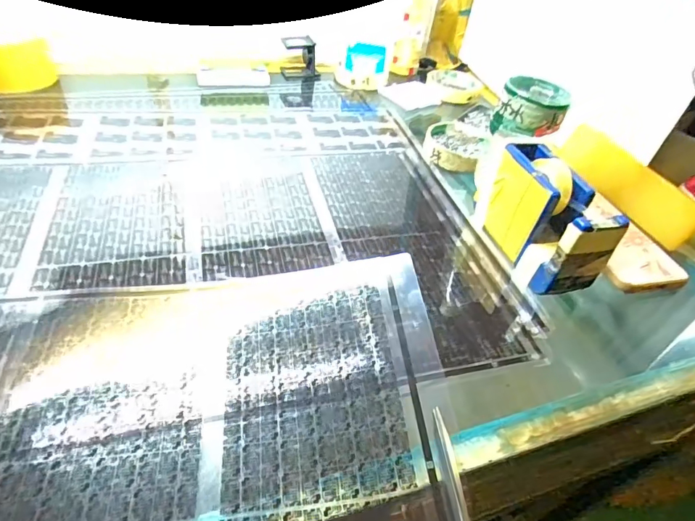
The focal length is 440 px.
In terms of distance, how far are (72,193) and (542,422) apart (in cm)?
42.8

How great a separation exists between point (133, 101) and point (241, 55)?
0.741 feet

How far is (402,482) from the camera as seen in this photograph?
23.9 centimetres

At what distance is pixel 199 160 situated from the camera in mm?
464

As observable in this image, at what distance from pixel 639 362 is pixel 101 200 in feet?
2.196

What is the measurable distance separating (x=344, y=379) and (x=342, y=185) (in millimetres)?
238

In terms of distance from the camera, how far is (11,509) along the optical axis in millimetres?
214

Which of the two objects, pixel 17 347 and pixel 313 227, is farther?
pixel 313 227

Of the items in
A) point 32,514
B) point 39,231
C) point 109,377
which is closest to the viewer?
point 32,514

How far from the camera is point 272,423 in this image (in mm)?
260

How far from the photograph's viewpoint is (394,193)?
0.457 metres

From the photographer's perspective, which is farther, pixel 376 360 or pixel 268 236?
pixel 268 236

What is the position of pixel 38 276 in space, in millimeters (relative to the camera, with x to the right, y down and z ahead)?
(-226, 12, 321)

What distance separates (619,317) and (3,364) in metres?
0.734

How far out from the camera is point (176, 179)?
432 mm

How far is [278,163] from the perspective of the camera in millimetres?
478

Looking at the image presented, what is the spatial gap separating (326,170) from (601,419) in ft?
1.098

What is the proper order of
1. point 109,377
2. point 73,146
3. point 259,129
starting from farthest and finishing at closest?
point 259,129
point 73,146
point 109,377

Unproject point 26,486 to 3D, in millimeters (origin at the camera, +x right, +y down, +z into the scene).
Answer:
(-162, 114, 221)

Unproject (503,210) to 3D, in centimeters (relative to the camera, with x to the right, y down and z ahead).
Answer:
(14.3, -4.6, 40.2)

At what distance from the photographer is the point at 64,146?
45.2cm

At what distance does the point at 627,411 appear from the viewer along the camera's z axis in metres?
0.309

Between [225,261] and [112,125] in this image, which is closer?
[225,261]
